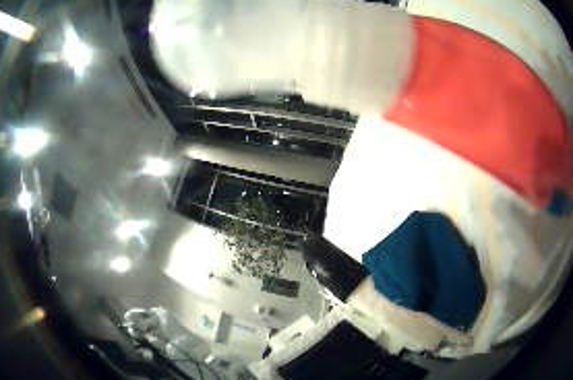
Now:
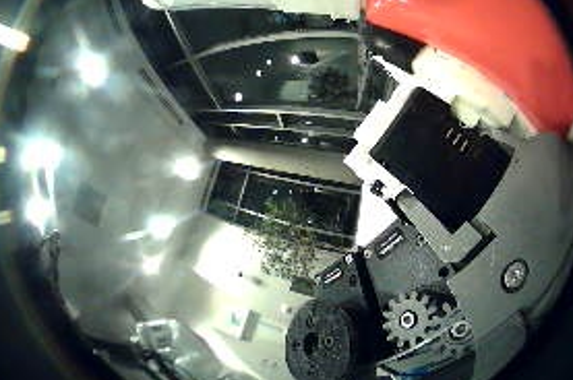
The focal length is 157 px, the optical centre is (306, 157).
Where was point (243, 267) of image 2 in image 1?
[213, 268]
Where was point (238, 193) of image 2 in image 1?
[207, 192]
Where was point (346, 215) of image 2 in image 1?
[315, 216]
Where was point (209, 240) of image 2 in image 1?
[179, 240]
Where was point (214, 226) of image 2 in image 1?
[183, 225]
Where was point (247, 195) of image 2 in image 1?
[216, 195]
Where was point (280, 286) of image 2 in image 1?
[251, 285]
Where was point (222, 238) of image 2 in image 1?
[191, 238]
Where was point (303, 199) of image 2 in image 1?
[271, 200]
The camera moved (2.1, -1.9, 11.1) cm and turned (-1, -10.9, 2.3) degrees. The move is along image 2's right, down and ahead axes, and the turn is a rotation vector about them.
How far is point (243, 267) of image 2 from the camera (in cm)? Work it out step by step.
Match in image 1: (213, 268)
Lens distortion: too large to triangulate
Depth ≈ 285.8 cm
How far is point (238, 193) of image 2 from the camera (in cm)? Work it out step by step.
Match in image 1: (207, 192)
Lens distortion: too large to triangulate
Depth ≈ 419.9 cm
